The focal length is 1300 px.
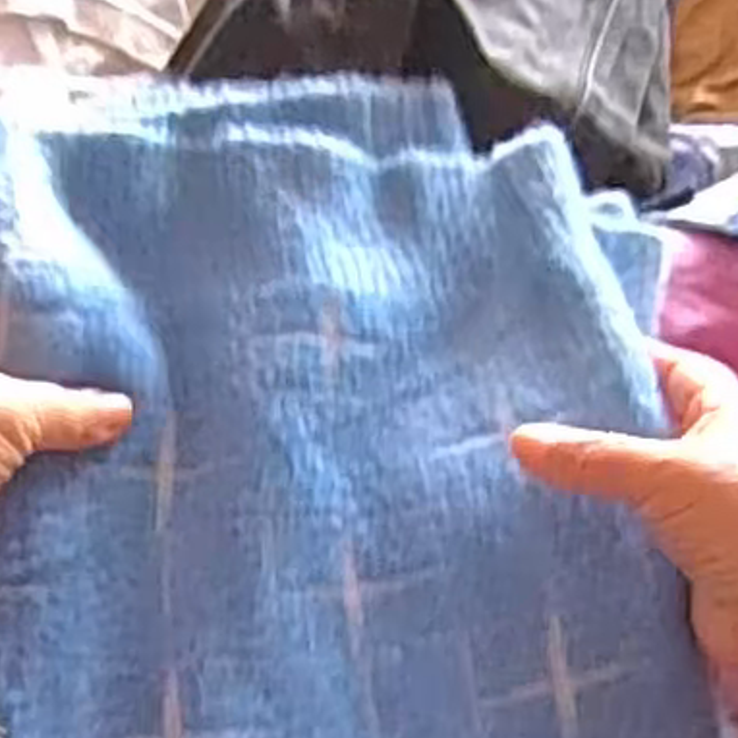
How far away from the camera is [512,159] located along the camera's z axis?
0.510 meters

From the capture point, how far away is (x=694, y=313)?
1.751ft

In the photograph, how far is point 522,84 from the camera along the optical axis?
543 mm

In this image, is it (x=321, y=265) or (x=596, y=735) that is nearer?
(x=596, y=735)

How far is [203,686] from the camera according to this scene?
39.3 centimetres

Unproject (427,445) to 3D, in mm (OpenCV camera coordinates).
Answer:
(20, 27, 449)

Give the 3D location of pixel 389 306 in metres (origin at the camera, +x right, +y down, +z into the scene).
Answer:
(0.007, -0.022, 0.468)

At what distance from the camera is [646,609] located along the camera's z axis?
0.417 meters

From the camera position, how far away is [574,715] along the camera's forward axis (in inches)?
16.01

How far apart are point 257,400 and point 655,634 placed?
0.149m

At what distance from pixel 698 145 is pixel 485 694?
12.66 inches

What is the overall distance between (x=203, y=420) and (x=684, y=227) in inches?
9.05

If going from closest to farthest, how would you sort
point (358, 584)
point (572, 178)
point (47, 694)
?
point (47, 694) → point (358, 584) → point (572, 178)

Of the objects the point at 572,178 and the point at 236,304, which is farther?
the point at 572,178

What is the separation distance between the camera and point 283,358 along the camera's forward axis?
43.7 centimetres

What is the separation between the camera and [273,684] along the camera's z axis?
0.399 meters

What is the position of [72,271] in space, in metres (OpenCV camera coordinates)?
(-0.097, -0.031, 0.423)

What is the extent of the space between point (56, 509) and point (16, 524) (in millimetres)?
14

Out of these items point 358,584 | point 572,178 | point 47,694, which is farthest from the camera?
point 572,178

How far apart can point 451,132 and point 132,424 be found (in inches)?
7.12

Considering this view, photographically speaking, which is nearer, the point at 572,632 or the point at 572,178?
the point at 572,632

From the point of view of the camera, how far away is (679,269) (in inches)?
21.17

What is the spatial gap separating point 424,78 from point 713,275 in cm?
14.3
